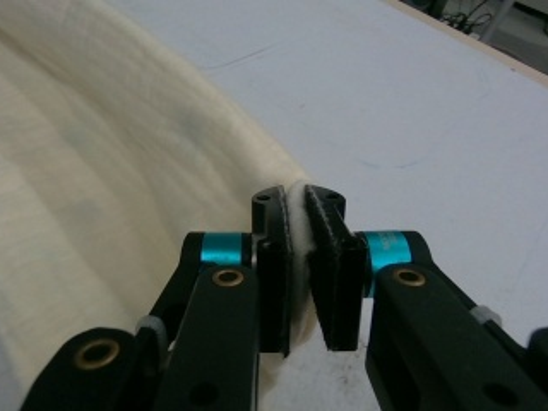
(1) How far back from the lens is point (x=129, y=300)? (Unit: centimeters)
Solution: 13.9 cm
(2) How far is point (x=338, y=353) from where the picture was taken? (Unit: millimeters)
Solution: 142 mm
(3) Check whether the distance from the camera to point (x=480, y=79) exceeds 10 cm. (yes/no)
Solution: yes
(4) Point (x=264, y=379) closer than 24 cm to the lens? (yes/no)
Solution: yes
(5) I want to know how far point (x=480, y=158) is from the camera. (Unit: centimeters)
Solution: 23.2 cm
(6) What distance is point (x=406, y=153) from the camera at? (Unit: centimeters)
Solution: 22.2 cm
